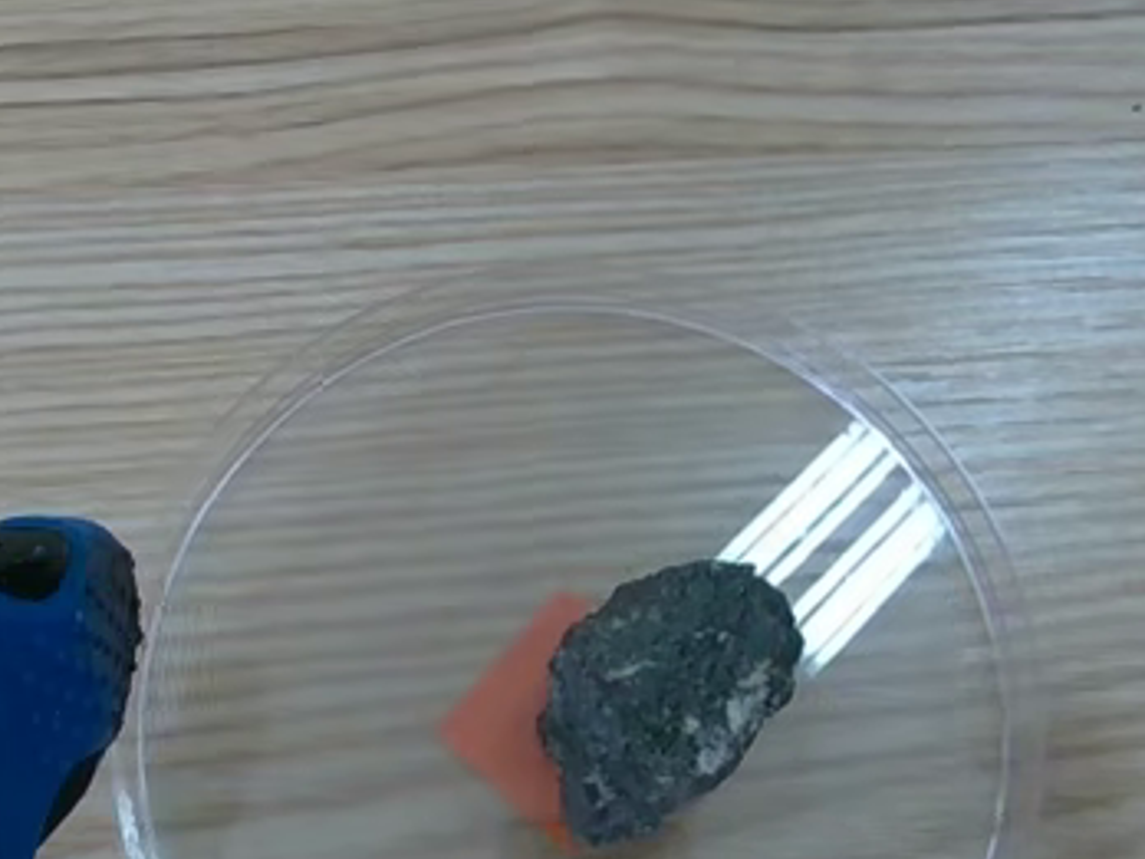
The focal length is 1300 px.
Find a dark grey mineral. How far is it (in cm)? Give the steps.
Pixel: (669, 682)
Edge pixels: (563, 776), (778, 592)
Apparent size = √((778 − 563)² + (776 − 592)²) = 283 px
Actual size ≈ 2.8 cm
Depth = focal length × actual size / apparent size = 1300 × 2.8 / 283 = 12.9 cm
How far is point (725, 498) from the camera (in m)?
0.148
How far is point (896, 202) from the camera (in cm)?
15.9
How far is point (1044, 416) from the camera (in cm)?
15.0
